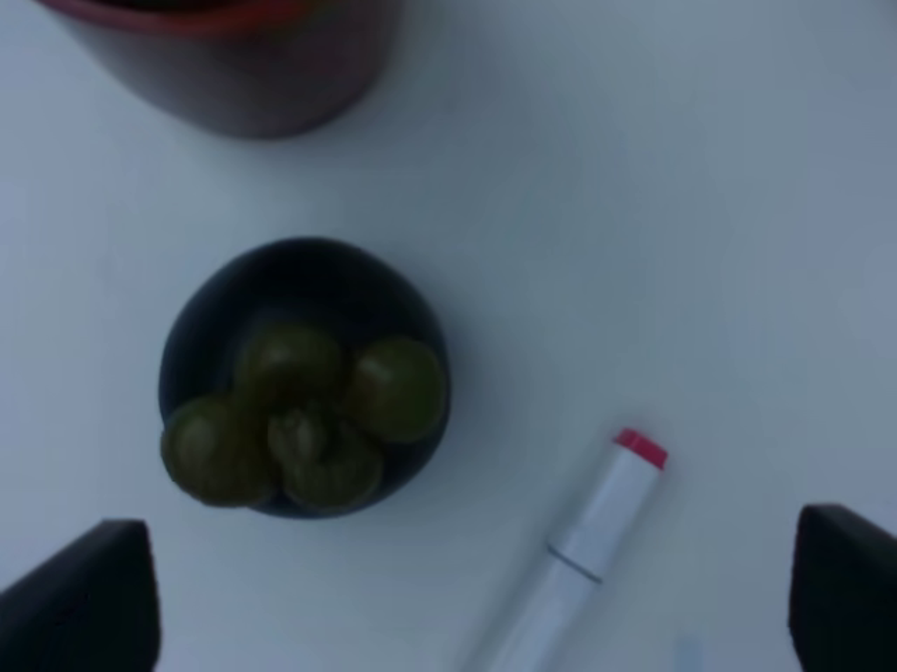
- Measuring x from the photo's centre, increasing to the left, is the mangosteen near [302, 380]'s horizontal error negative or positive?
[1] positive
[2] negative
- 1
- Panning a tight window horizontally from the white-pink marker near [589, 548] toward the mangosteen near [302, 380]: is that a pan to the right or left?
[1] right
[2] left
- 2
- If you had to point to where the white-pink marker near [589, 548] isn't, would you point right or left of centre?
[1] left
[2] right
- 1
